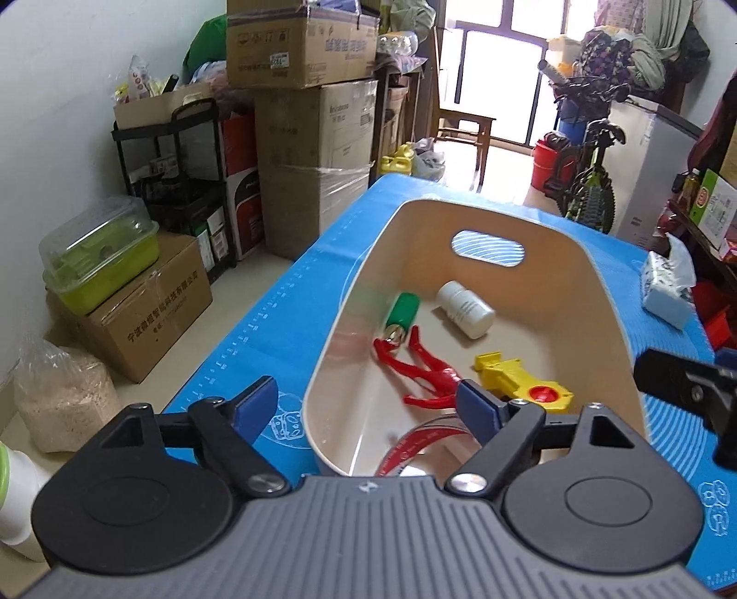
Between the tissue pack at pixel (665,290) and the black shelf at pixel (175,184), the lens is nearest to the tissue pack.
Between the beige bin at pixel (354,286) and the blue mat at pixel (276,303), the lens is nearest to the beige bin.
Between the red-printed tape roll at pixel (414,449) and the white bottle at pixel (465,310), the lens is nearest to the red-printed tape roll.
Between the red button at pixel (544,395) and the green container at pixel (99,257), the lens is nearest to the red button.
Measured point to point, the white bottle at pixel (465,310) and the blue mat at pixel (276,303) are 20.7 cm apart.
